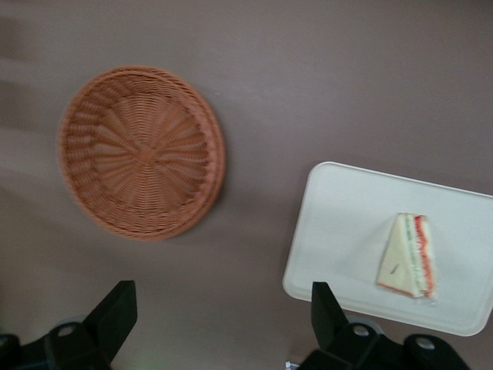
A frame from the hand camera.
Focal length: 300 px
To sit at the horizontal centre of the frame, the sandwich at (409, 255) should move left.
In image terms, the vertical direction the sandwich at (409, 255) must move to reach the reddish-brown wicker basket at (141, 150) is up.
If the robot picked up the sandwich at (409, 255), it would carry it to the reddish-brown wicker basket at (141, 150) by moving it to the left in the frame.
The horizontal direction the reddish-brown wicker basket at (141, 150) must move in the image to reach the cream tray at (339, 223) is right.
